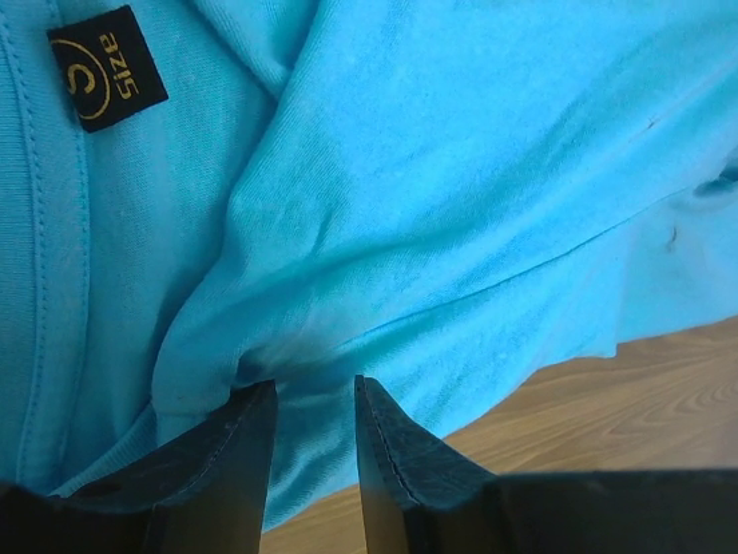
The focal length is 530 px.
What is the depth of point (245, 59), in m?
0.11
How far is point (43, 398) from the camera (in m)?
0.11
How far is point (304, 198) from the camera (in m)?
0.12
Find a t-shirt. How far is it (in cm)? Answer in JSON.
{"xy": [440, 200], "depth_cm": 14.6}
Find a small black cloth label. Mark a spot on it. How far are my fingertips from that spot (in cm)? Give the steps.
Where the fingertips would meet: at (312, 385), depth ≈ 14.9 cm
Small black cloth label: at (110, 74), depth ≈ 9.3 cm
Ahead = object depth - fingertip depth = 9.3 - 14.9 = -5.6 cm
Right of the fingertips ≈ -3.4 cm
Down from the fingertips ≈ -6.2 cm
Straight-line distance = √(ahead² + right² + down²) = √((-5.6)² + (-3.4)² + (-6.2)²) = 9.0 cm
